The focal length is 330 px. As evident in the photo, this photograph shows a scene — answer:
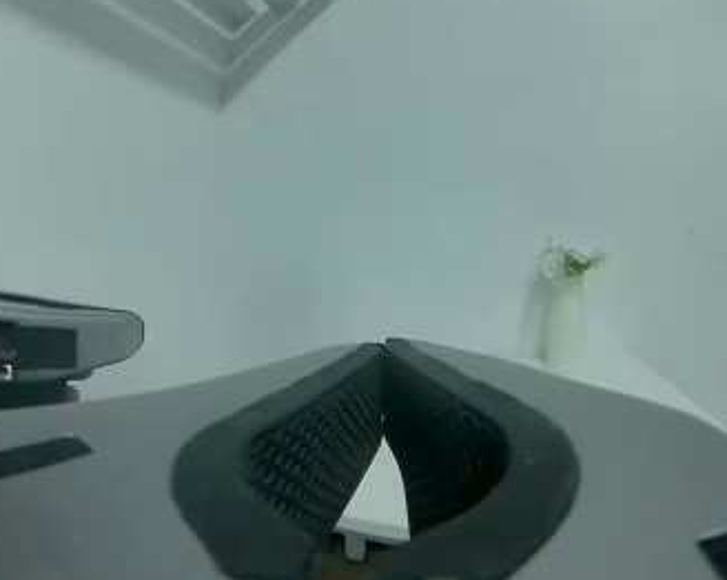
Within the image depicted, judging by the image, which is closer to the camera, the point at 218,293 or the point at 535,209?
the point at 535,209

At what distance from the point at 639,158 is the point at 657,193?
4.26 inches

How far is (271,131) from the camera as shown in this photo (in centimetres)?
103.2

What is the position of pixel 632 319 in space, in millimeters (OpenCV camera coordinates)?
(695, 125, 758)

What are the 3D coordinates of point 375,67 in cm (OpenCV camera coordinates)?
(2.9, -68.0, 87.6)

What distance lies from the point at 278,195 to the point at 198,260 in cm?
37.2

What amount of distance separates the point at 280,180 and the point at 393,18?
66.0 centimetres

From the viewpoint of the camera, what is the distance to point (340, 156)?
3.148ft

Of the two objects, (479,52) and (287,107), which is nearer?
(479,52)

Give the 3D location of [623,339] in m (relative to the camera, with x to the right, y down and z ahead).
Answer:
(0.673, 0.176, 0.773)

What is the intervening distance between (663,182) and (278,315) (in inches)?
47.37

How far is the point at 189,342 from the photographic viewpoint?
112.9cm

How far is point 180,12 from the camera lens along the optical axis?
83.8cm

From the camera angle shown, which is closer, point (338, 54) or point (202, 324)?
point (338, 54)

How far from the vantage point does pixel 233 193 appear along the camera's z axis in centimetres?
111.2

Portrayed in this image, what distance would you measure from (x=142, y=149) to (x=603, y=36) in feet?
4.76

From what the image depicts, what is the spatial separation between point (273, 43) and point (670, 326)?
1571 mm

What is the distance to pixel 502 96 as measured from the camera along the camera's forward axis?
2.523 ft

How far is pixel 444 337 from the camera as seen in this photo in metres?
0.94

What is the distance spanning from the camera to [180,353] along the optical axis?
1.10m

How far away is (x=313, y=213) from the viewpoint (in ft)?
3.34
